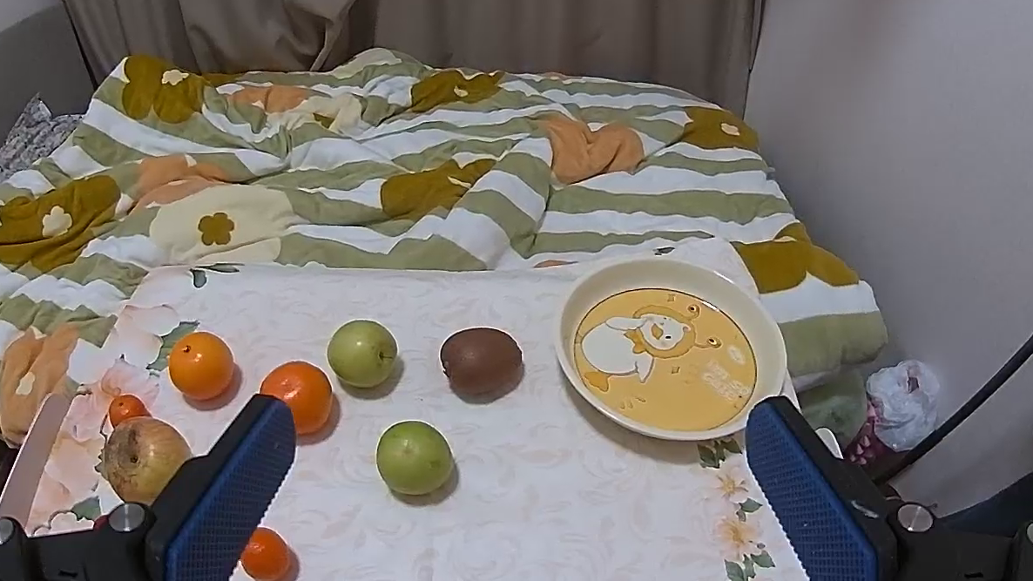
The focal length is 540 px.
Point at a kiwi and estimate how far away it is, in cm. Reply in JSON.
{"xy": [480, 361], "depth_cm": 40.0}
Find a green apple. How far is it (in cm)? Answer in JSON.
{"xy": [364, 354], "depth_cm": 39.1}
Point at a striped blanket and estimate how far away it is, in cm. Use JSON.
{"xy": [654, 172], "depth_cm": 102.8}
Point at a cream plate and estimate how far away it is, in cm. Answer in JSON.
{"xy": [654, 338], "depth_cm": 45.9}
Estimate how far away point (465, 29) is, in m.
1.469
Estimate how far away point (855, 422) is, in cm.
69.7
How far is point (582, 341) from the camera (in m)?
0.456
